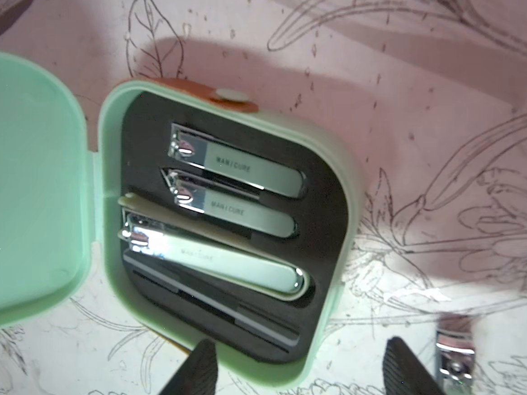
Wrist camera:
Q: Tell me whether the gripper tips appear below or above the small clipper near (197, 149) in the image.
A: The gripper tips appear below the small clipper near (197, 149) in the image.
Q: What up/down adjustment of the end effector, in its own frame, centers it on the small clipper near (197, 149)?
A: You'd move 4.7 centimetres up.
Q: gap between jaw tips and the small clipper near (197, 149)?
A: 7.7 centimetres in a straight line.
